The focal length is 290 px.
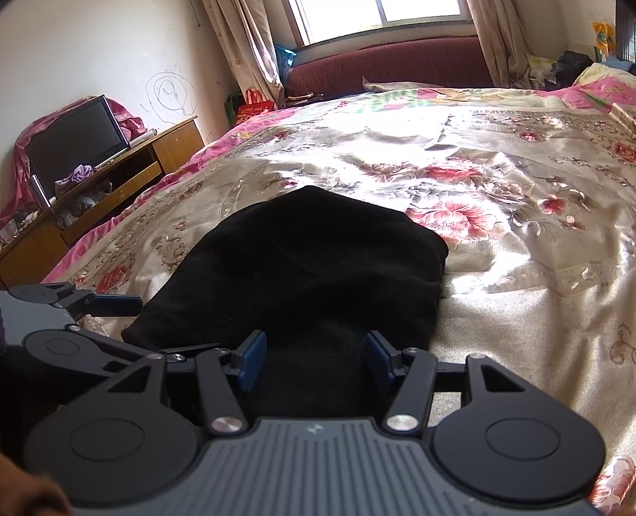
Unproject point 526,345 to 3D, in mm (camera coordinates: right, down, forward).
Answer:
(149, 61, 167)

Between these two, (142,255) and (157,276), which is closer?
(157,276)

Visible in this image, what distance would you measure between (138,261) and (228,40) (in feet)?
7.984

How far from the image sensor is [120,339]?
29.2 cm

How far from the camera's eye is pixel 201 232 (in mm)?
458

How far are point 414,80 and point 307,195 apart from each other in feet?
6.908

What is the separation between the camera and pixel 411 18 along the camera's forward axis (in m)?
1.690

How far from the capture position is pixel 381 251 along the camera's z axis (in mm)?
228

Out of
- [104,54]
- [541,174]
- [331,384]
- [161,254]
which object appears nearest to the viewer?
[331,384]

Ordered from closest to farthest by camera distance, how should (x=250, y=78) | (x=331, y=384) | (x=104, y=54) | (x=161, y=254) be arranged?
(x=331, y=384)
(x=161, y=254)
(x=104, y=54)
(x=250, y=78)

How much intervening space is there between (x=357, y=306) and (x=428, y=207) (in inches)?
8.67

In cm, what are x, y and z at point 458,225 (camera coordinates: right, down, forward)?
(15.8, -3.7, 30.6)

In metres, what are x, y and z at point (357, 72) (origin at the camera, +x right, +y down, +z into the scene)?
(0.301, -1.407, 1.926)

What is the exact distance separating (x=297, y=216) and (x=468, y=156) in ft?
1.231

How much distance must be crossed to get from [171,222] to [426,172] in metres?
0.478

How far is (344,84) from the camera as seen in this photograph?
2004 millimetres

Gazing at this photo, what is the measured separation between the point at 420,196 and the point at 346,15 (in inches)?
95.43

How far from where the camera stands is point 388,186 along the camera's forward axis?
0.424m

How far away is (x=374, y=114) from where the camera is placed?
85.1cm

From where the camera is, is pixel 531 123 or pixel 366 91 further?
pixel 366 91

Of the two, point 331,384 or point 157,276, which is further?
point 157,276

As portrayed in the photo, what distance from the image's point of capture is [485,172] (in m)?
0.399

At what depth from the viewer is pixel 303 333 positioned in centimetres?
18.4
